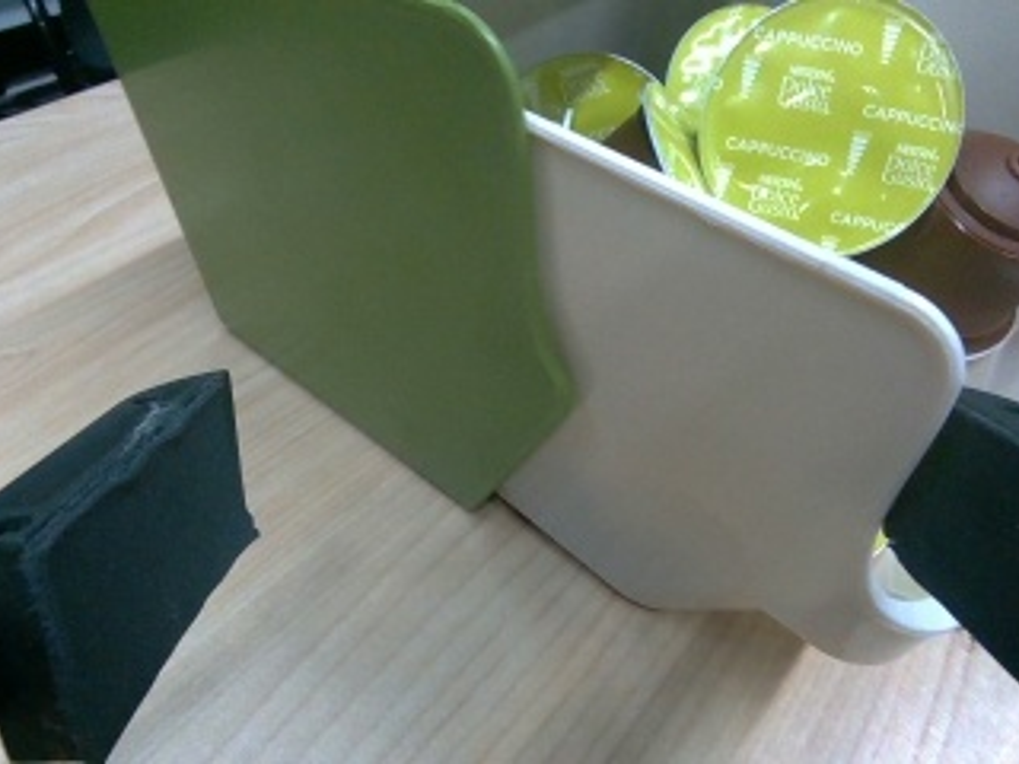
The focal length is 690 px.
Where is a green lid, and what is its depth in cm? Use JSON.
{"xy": [835, 109], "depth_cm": 13.4}
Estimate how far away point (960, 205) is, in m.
0.142
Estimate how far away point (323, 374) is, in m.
0.203
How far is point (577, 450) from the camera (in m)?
0.143
